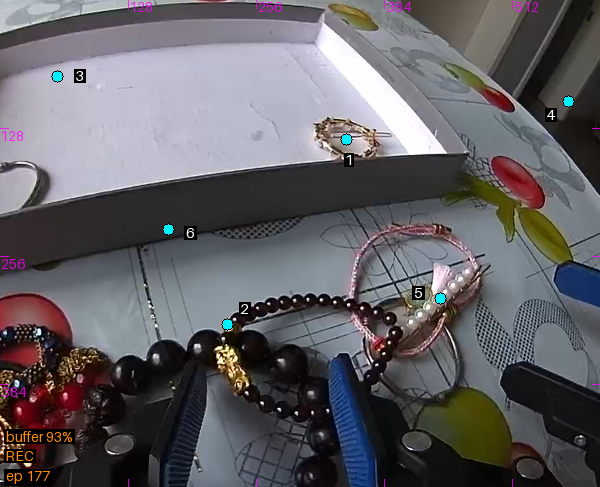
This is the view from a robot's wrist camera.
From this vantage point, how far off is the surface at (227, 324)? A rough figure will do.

Approx. 13 cm.

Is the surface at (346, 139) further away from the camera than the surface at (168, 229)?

Yes.

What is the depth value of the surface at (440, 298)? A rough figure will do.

Approx. 16 cm.

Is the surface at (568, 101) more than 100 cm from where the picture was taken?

Yes.

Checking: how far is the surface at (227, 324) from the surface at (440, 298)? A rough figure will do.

Approx. 9 cm.

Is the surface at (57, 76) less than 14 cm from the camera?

No.

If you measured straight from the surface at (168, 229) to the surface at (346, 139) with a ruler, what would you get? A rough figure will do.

Approx. 13 cm.

